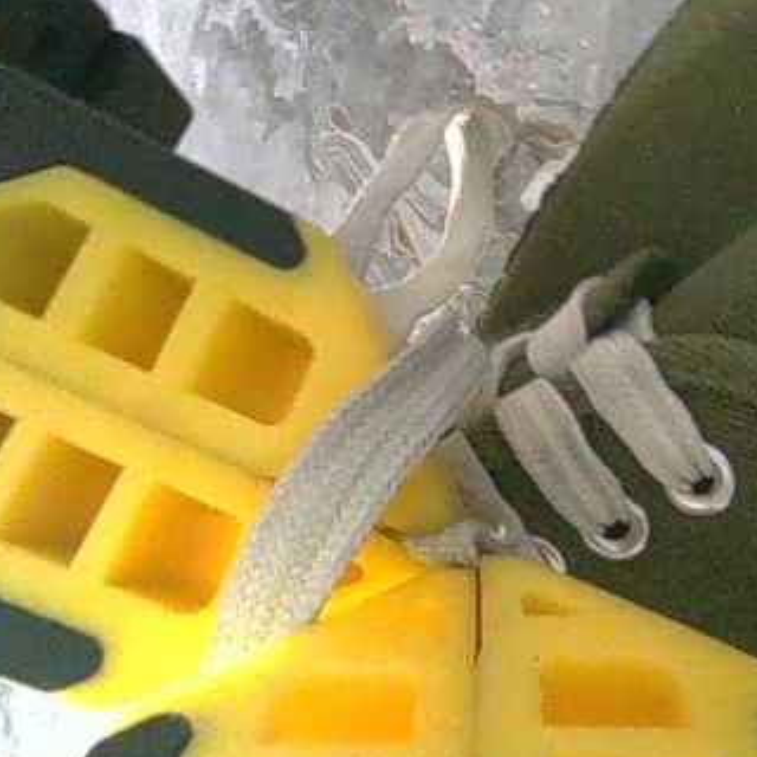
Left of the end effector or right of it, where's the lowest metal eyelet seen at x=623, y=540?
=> Right
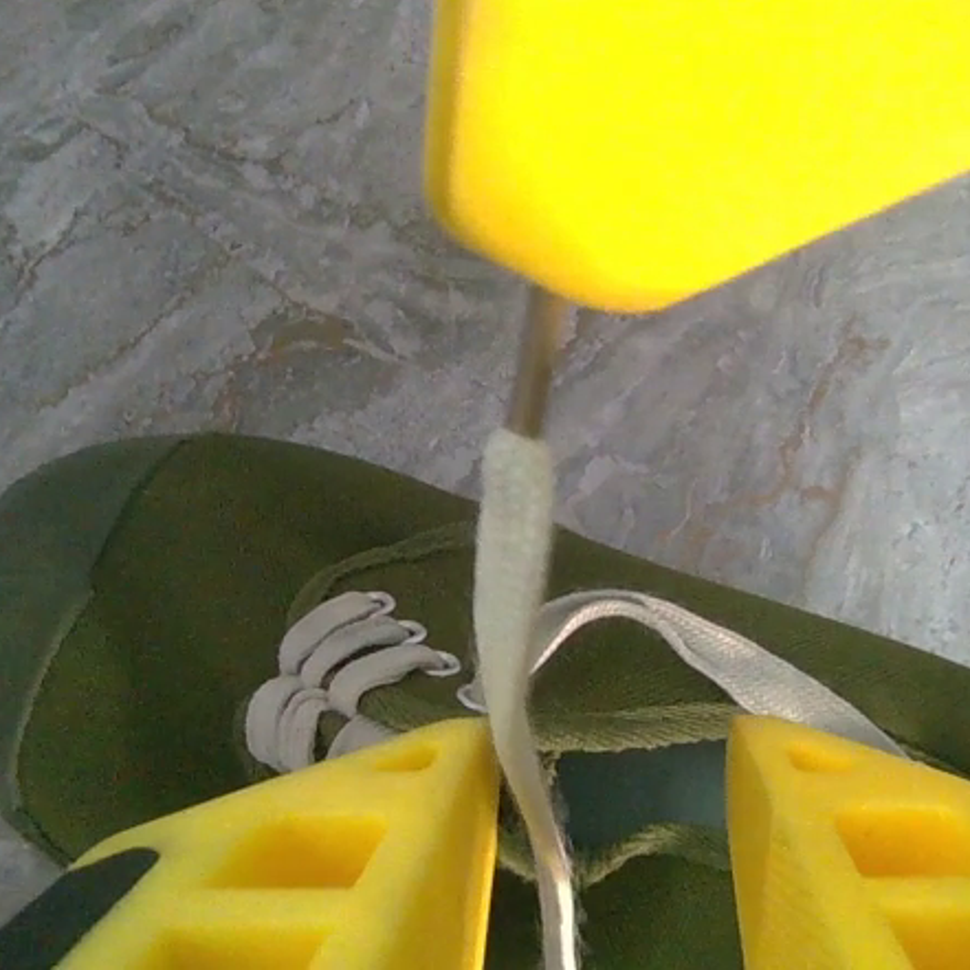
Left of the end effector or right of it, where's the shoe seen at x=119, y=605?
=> Left
